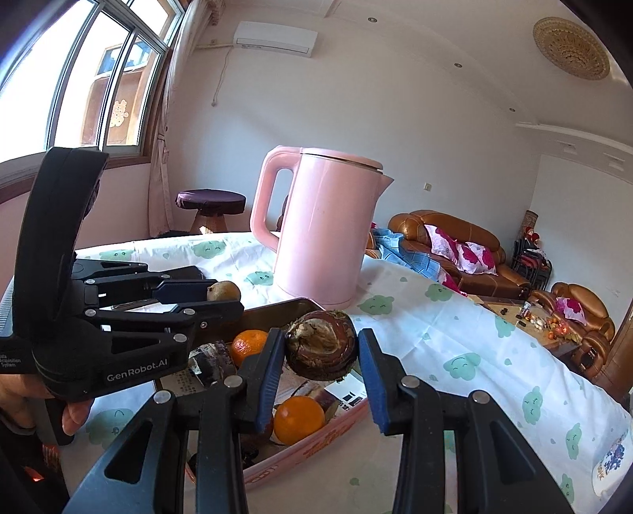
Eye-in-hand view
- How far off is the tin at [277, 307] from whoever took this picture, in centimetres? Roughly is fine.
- 27 centimetres
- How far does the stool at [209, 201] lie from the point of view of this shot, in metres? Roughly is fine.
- 1.71 metres
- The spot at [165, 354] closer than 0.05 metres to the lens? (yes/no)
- No
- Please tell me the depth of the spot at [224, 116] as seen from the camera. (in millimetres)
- 1840 millimetres
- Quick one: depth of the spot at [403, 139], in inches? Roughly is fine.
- 90 inches
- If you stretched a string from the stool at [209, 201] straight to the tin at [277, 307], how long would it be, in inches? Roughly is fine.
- 69 inches
